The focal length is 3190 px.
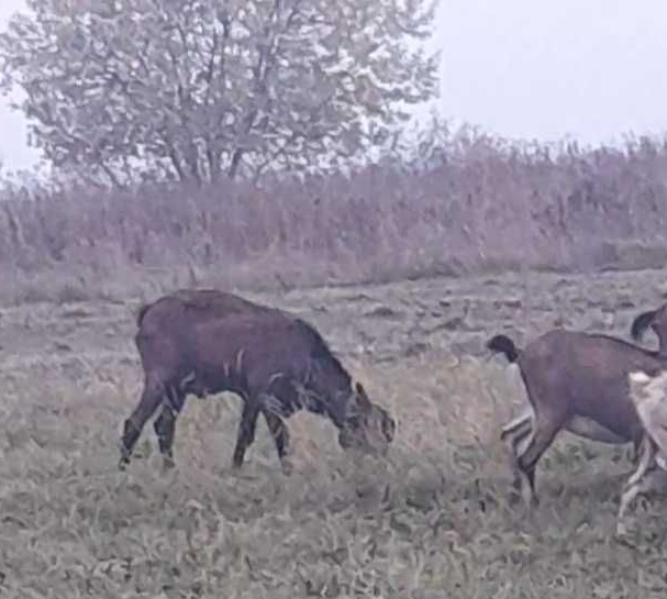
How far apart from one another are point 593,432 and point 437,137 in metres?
33.6

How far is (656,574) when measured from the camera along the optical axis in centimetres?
1267

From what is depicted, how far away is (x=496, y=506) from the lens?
14.5 m

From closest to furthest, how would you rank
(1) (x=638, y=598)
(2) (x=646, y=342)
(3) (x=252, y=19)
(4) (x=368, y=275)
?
(1) (x=638, y=598) → (2) (x=646, y=342) → (4) (x=368, y=275) → (3) (x=252, y=19)

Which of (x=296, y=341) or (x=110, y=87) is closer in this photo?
(x=296, y=341)

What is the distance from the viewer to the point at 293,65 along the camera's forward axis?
2019 inches

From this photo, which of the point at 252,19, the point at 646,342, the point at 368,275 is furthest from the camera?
the point at 252,19

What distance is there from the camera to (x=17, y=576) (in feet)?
42.7

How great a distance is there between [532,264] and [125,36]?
65.6ft

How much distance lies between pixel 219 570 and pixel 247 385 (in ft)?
13.7

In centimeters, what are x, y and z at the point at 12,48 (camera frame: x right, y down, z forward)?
(-538, -420, 5339)

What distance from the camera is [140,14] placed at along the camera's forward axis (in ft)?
166

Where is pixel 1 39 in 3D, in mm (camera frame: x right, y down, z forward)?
(-5594, -4390, 53677)

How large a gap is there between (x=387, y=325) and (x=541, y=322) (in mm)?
1663

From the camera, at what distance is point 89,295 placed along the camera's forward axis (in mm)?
31556

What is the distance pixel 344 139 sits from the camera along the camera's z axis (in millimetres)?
52431

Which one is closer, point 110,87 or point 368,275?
point 368,275

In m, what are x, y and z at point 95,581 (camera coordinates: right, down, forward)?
(-0.96, 1.14, 12.83)

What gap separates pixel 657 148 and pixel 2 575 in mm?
26466

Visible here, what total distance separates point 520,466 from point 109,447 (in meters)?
3.11

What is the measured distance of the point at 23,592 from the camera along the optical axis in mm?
12600

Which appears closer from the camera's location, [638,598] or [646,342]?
[638,598]

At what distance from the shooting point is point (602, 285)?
28743 mm
